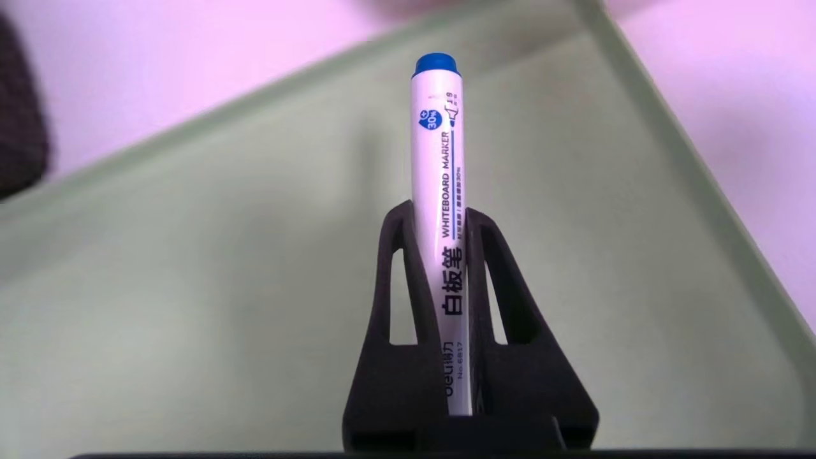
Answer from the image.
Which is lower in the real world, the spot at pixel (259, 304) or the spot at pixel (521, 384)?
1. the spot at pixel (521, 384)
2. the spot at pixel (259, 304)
2
